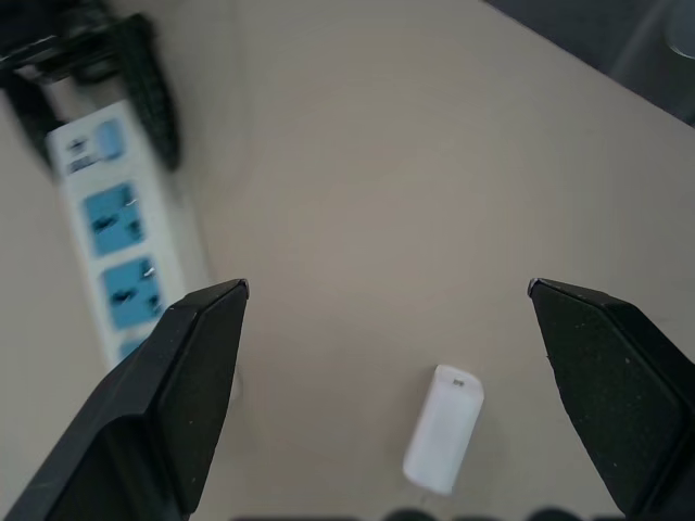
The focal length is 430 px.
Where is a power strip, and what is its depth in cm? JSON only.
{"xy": [128, 208], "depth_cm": 23.4}
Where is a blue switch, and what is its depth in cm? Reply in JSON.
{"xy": [110, 135], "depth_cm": 23.2}
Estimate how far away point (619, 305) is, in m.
0.076
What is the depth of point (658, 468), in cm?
6.3
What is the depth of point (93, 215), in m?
0.238
